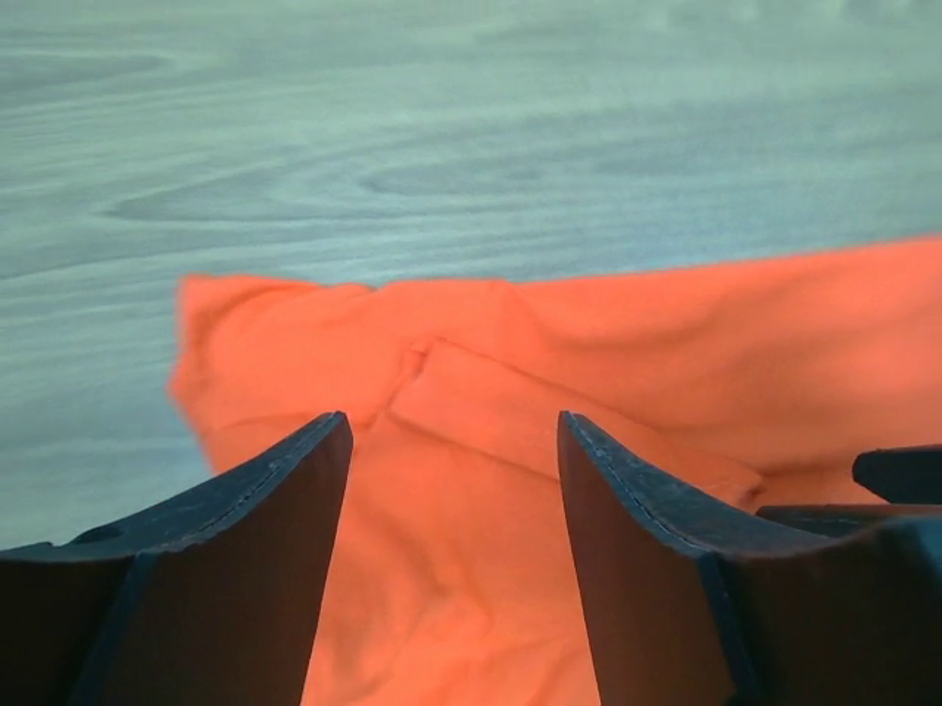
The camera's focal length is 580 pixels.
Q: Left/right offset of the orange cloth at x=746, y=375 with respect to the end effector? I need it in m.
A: 0.136 m right
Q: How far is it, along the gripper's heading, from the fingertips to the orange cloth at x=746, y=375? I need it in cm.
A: 8.5 cm
